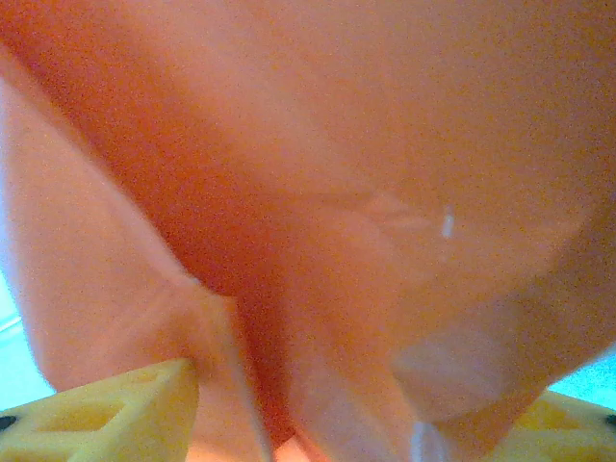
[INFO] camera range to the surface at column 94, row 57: 10.1 centimeters
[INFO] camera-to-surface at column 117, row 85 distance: 10.1 centimeters
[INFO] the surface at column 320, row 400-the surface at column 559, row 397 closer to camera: The surface at column 559, row 397
